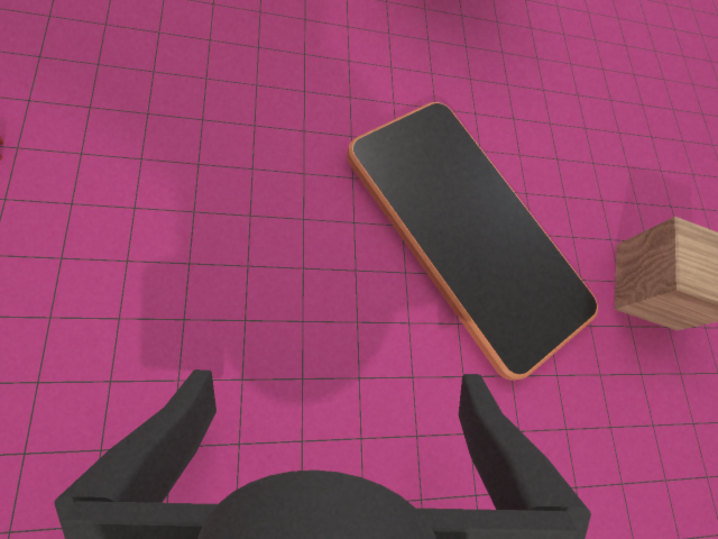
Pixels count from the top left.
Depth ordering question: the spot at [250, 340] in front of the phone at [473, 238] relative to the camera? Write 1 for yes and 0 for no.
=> 1
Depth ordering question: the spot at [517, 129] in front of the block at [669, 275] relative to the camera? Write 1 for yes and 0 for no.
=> 0
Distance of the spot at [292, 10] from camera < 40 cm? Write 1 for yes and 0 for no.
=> 1
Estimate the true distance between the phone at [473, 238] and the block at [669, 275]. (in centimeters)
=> 9.1
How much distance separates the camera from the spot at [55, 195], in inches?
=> 7.6
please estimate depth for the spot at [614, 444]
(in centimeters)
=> 21.5
